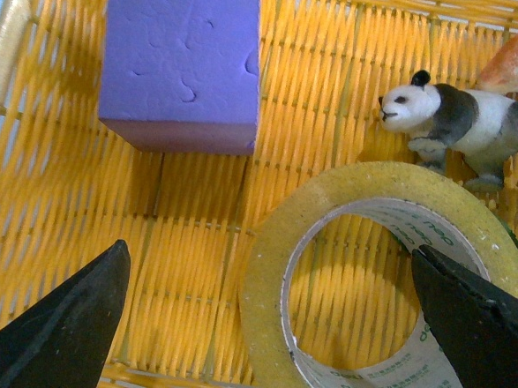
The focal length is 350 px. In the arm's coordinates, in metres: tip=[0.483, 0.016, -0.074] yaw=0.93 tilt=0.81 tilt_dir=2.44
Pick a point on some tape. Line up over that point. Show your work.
Tape: at (423, 207)
Going straight down, the gripper lands at: (252, 261)
Gap right in the image ≈ 0.066 m
Gap up in the image ≈ 0.020 m
Image right, in the arm's axes = (cos(yaw), sin(yaw)) = (cos(0.93), sin(0.93)) = (0.598, 0.802)
Image up, in the arm's axes = (-sin(yaw), cos(yaw)) = (-0.802, 0.598)
Move = gap right · image right + gap up · image up = 0.066 · (0.598, 0.802) + 0.020 · (-0.802, 0.598) = (0.023, 0.065) m
Goal = tip + move = (0.483, 0.016) + (0.023, 0.065) = (0.506, 0.081) m
Length of the move = √(0.023² + 0.065²) = 0.069 m
Lined up already (within 0.02 m)? 0.069 ≥ 0.02, so no
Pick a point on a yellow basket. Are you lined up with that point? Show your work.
Yellow basket: at (50, 185)
Going straight down, the gripper lands at: (252, 261)
Gap right in the image ≈ -0.088 m
Gap up in the image ≈ 0.032 m
Image right, in the arm's axes = (cos(yaw), sin(yaw)) = (cos(0.93), sin(0.93)) = (0.598, 0.802)
Image up, in the arm's axes = (-sin(yaw), cos(yaw)) = (-0.802, 0.598)
Move = gap right · image right + gap up · image up = -0.088 · (0.598, 0.802) + 0.032 · (-0.802, 0.598) = (-0.078, -0.051) m
Goal = tip + move = (0.483, 0.016) + (-0.078, -0.051) = (0.405, -0.035) m
Length of the move = √((-0.078)² + (-0.051)²) = 0.093 m
Lined up (within 0.02 m)? 0.093 ≥ 0.02, so no
